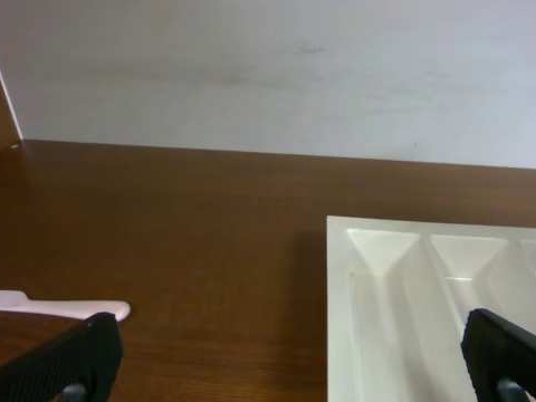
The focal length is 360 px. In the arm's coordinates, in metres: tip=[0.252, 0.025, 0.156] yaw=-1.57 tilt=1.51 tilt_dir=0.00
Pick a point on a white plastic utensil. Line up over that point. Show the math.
White plastic utensil: pixel (1, 300)
Spot straight below the gripper: below the image
Offset right in the image ≈ -0.257 m
Offset up in the image ≈ 0.166 m
Image right, in the arm's axes = (cos(yaw), sin(yaw)) = (cos(-1.57), sin(-1.57)) = (0.001, -1.000)
Image up, in the arm's axes = (-sin(yaw), cos(yaw)) = (1.000, 0.001)
Move = offset right × image right + offset up × image up = -0.257 × (0.001, -1.000) + 0.166 × (1.000, 0.001) = (0.166, 0.257) m
New position = tip + move = (0.252, 0.025) + (0.166, 0.257) = (0.418, 0.282) m
Distance to move = √(0.166² + 0.257²) = 0.306 m
Already lined up (within 0.02 m)? 0.306 ≥ 0.02, so no
